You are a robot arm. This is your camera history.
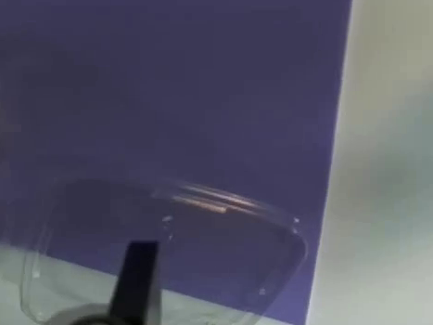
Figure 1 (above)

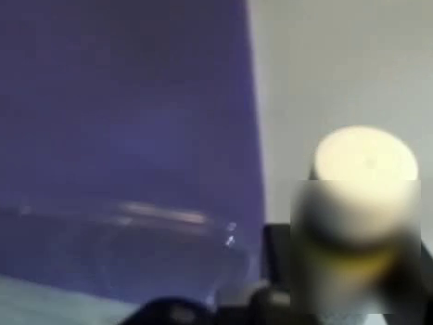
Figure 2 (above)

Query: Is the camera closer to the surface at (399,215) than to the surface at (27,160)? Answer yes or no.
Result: yes
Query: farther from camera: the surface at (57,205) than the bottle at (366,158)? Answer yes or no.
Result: yes
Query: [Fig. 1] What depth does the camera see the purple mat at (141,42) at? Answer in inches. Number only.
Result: 12.4
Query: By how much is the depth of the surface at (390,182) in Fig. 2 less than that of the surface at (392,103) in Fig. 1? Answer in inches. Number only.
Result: 6.2
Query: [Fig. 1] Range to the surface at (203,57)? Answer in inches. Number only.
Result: 12.2
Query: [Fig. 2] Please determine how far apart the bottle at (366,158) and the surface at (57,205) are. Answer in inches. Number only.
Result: 7.1
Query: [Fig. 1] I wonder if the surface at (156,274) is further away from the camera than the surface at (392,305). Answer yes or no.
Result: no
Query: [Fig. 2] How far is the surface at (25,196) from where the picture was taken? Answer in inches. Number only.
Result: 11.4
